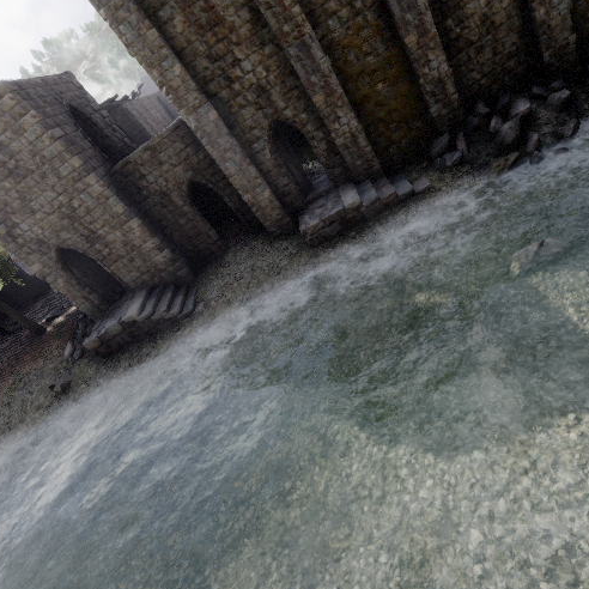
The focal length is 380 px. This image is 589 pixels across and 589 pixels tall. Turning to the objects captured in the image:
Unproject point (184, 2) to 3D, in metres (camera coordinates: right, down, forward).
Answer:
(-4.01, -10.86, 14.31)

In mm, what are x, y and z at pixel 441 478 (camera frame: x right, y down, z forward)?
(3313, 4105, 8455)

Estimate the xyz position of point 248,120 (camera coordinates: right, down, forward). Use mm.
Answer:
(-1934, -7589, 16638)

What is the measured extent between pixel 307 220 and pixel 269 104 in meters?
5.16

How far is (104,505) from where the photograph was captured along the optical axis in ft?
45.8

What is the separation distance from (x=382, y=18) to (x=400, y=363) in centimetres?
1333

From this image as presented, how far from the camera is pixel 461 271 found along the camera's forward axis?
12.5m

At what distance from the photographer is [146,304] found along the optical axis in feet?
64.4

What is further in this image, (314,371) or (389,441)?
(314,371)

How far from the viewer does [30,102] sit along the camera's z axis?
16.4 meters

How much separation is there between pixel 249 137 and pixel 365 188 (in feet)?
18.6

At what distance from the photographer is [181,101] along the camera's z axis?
15869mm

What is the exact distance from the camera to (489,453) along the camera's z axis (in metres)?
8.23

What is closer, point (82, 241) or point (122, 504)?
point (122, 504)

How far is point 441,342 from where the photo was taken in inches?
433

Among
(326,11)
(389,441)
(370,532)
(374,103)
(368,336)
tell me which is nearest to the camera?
(370,532)

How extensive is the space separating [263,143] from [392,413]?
1282 cm

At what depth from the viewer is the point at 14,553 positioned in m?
14.7

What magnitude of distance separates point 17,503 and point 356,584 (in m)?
15.2

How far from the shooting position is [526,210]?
1284 centimetres

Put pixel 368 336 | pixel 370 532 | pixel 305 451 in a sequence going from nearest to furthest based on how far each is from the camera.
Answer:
pixel 370 532
pixel 305 451
pixel 368 336

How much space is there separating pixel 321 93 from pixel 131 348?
48.6 feet

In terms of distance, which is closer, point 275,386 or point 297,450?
point 297,450
